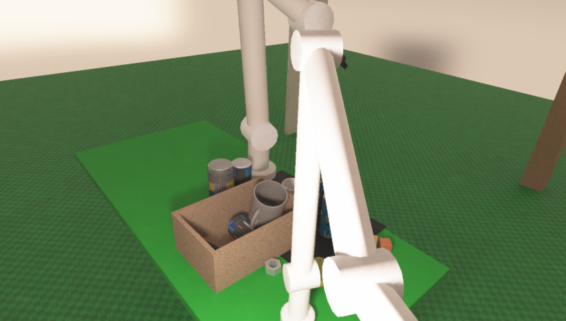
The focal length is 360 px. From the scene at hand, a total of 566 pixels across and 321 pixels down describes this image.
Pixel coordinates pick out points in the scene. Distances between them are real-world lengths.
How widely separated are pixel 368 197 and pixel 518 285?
90.6 centimetres

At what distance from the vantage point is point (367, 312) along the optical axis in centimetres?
33.1

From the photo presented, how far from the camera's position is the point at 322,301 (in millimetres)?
852

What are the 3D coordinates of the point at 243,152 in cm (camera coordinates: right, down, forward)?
(-16.4, -3.4, 150.0)

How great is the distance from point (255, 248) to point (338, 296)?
566mm

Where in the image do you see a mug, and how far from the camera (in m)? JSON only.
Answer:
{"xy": [267, 197], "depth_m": 1.023}

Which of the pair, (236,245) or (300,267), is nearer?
(300,267)

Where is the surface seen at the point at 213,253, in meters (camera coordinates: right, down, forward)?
(-0.154, 0.206, 0.810)

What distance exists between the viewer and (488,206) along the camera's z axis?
7.552 ft

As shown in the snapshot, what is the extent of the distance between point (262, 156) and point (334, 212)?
0.892m

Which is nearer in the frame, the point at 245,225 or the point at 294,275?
the point at 294,275

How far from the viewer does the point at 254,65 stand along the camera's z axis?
3.647 ft

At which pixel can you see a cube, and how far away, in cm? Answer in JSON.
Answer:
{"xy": [384, 243], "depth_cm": 99.4}

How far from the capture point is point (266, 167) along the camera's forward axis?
130.9 centimetres

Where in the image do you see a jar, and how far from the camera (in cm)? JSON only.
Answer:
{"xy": [219, 176], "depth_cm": 108.2}

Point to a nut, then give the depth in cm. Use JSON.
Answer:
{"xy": [273, 263], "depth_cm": 94.1}

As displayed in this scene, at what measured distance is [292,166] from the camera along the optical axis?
8.713 feet

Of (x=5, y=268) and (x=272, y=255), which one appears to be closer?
(x=272, y=255)

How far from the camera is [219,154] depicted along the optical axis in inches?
58.12

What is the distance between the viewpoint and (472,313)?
5.201 ft

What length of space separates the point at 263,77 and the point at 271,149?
69.09 inches
